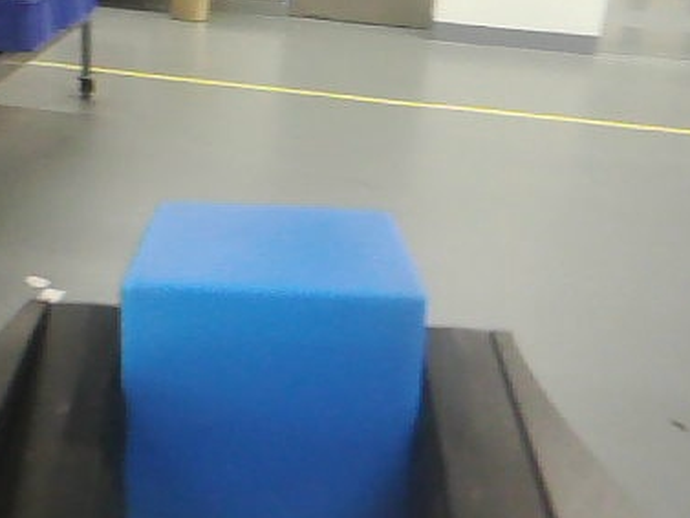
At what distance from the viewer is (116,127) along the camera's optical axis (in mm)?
3240

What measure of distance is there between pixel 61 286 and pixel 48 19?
3.653ft

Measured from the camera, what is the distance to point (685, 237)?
2.813 m

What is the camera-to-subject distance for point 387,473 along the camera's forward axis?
10.3 cm

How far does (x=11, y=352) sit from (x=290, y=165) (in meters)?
2.972

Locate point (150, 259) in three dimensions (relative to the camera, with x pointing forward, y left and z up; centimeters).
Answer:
(9.8, 2.1, 0.0)

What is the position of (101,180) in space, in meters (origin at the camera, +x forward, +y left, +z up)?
(2.760, 0.757, 0.244)

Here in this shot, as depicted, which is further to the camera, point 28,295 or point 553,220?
point 553,220

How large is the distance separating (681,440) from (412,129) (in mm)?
1915

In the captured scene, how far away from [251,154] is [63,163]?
2.112 feet

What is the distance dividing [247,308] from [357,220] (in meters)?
0.024

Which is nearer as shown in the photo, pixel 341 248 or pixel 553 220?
pixel 341 248

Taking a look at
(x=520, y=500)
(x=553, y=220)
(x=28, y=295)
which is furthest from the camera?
(x=553, y=220)

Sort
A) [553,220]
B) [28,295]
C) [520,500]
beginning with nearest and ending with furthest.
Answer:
[520,500], [28,295], [553,220]

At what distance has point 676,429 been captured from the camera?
1907 millimetres

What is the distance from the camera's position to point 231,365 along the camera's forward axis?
3.82 inches

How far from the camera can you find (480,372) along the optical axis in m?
0.103

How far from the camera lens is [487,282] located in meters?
2.401

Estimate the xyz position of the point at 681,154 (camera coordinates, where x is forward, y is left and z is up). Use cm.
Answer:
(354.9, -125.0, 39.8)

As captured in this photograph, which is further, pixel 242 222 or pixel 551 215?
pixel 551 215

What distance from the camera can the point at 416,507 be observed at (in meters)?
0.099

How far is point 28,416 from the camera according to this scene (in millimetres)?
90

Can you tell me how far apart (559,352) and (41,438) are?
210.6 centimetres
